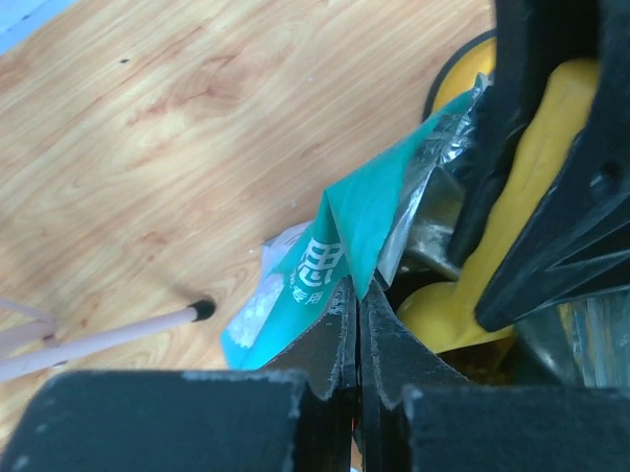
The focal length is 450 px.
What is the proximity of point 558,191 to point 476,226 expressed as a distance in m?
0.044

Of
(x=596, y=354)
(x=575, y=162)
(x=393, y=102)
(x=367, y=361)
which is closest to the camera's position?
(x=367, y=361)

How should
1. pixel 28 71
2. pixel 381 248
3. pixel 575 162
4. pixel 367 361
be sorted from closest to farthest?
pixel 367 361, pixel 575 162, pixel 381 248, pixel 28 71

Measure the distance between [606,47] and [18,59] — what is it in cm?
55.5

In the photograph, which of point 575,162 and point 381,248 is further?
point 381,248

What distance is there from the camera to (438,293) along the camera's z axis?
0.186 m

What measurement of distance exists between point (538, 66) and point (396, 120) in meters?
0.341

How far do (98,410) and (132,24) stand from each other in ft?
1.709

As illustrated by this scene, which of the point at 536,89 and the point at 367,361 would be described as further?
the point at 536,89

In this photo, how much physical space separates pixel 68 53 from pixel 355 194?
460 mm

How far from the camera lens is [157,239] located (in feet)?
1.566

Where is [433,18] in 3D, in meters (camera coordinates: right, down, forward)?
(0.119, -0.219, 0.441)

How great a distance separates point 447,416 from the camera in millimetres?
32

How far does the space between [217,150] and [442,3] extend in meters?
0.270

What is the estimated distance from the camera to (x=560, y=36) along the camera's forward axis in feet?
0.357

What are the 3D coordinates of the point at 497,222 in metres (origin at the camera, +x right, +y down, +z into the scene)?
(0.061, -0.004, 0.145)

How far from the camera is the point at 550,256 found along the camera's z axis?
129 millimetres

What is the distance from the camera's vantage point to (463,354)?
0.194 metres

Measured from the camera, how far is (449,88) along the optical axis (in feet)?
1.386

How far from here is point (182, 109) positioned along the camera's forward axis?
0.470 m

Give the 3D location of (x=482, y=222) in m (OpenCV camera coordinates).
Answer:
(0.059, -0.005, 0.155)

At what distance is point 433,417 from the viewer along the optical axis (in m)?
0.033
